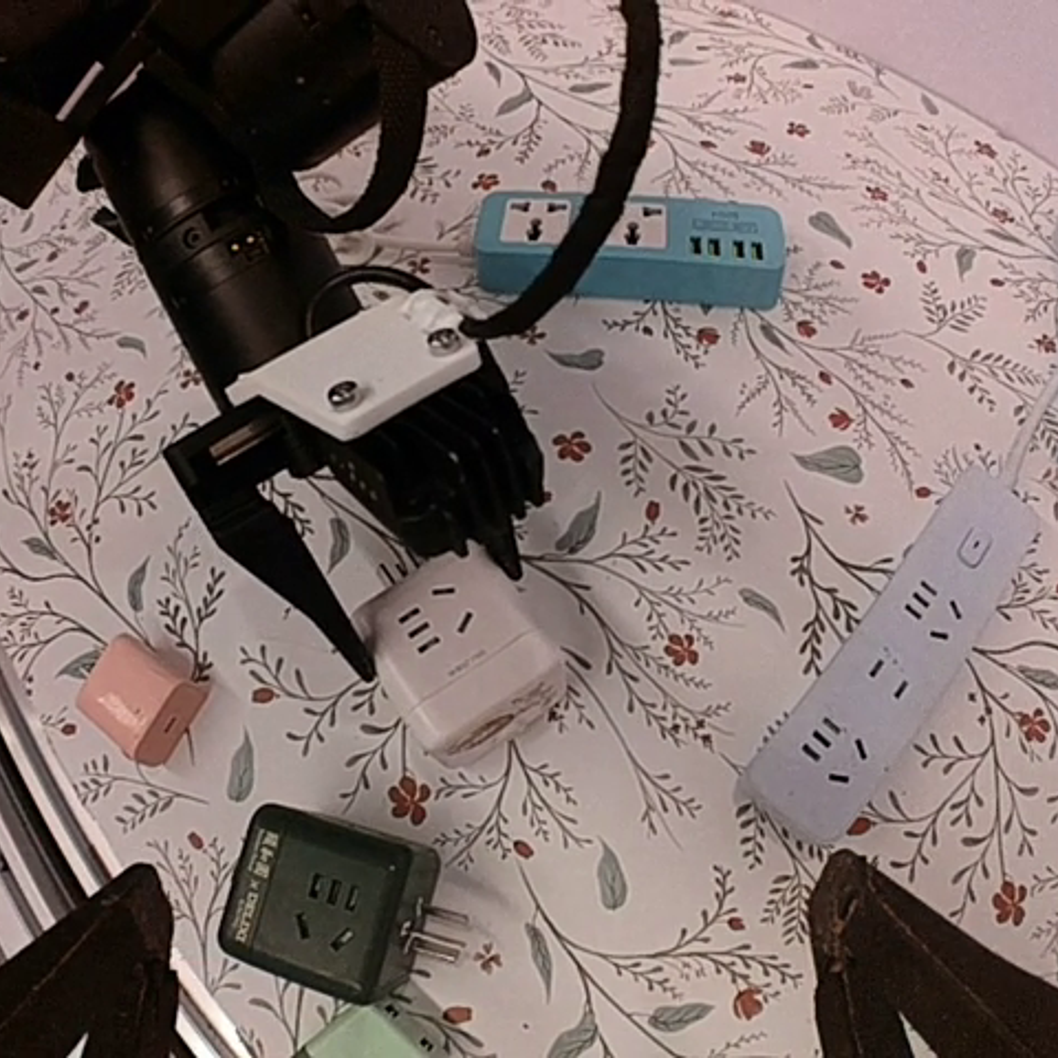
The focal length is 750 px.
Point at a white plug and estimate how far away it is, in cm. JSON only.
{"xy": [470, 673], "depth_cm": 24.1}
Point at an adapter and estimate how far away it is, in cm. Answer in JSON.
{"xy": [329, 913], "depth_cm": 21.2}
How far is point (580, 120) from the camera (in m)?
0.445
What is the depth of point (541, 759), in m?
0.281
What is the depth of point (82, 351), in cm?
41.6
